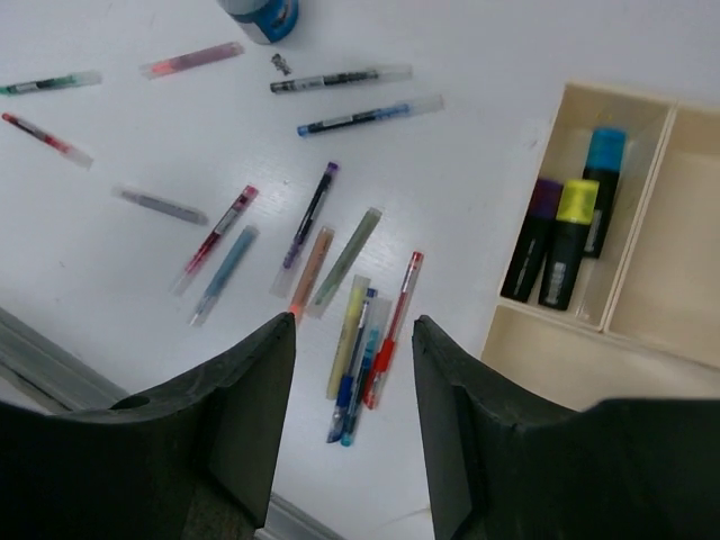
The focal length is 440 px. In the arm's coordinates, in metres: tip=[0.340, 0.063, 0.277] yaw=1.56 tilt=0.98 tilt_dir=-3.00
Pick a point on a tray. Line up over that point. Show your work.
Tray: at (585, 96)
Going straight down, the gripper lands at: (429, 314)
Gap right in the image ~ 0.123 m
Gap up in the image ~ 0.162 m
Image right, in the arm's axes = (cos(yaw), sin(yaw)) = (cos(1.56), sin(1.56)) = (0.011, 1.000)
Image up, in the arm's axes = (-sin(yaw), cos(yaw)) = (-1.000, 0.011)
Move = gap right * image right + gap up * image up = 0.123 * (0.011, 1.000) + 0.162 * (-1.000, 0.011) = (-0.161, 0.125) m
New position = tip + move = (0.340, 0.063) + (-0.161, 0.125) = (0.179, 0.188) m
Length of the move = sqrt((-0.161)**2 + 0.125**2) = 0.204 m
Already lined up (within 0.02 m)? 0.204 >= 0.02, so no
